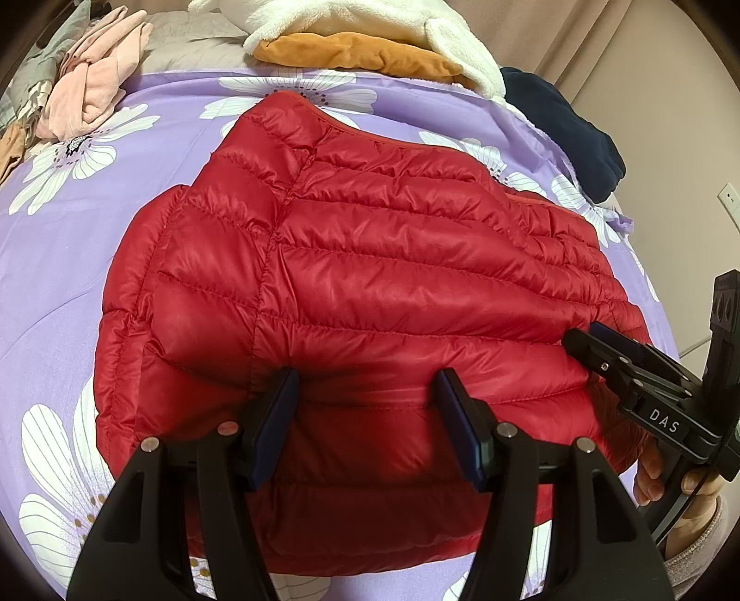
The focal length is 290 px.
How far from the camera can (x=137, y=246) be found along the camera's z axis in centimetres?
10.2

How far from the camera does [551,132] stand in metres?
0.387

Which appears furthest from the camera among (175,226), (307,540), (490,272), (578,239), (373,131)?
(373,131)

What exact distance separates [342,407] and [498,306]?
85mm

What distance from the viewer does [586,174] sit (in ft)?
1.286

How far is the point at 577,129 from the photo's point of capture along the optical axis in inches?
14.50

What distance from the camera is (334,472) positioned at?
9.5cm

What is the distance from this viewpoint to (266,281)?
11.0 centimetres

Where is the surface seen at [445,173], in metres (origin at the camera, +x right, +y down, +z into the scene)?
(0.043, -0.075, 0.149)

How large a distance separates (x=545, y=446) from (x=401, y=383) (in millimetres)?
63

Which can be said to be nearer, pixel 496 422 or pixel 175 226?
pixel 496 422

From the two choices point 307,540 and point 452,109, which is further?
point 452,109

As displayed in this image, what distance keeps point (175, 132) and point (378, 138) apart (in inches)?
10.37

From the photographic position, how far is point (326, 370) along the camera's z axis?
10.9cm

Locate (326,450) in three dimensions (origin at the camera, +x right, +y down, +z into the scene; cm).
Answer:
(-1.7, 5.7, 9.9)

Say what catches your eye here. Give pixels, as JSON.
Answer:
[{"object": "purple flowered bedsheet", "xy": [70, 259]}, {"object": "wall socket", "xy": [731, 199]}]

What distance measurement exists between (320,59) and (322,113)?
23.6 cm

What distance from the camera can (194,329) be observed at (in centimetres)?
9.2
